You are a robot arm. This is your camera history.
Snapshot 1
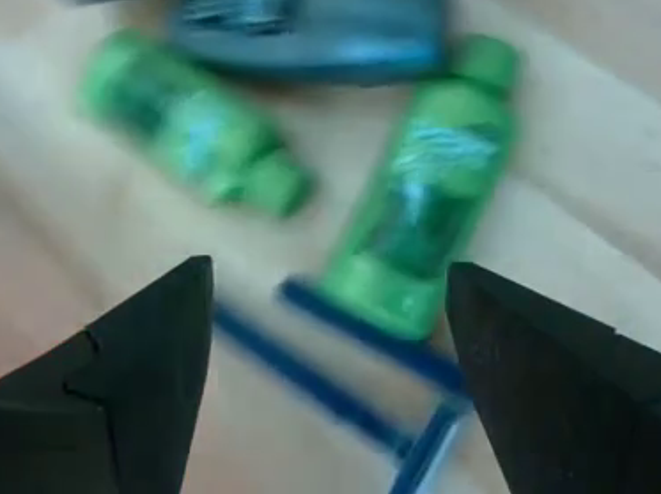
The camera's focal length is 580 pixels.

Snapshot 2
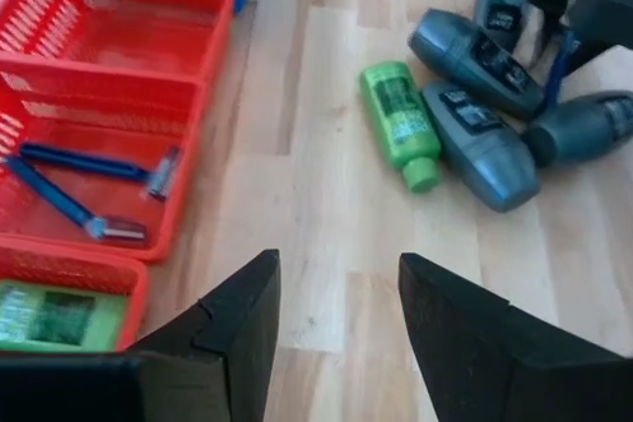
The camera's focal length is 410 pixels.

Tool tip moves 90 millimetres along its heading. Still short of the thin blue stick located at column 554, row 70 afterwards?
Yes.
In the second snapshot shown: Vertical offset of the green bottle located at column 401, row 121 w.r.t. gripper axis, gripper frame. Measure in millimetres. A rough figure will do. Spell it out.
Eight millimetres up.
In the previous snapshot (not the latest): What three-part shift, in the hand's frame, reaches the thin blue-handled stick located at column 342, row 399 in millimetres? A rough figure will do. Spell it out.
Eleven millimetres to the right, eighty millimetres down, sixty-two millimetres forward.
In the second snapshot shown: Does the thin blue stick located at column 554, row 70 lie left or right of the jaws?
Right.
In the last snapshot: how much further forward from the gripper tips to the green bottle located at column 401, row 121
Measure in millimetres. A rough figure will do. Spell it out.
One hundred eighty-four millimetres.
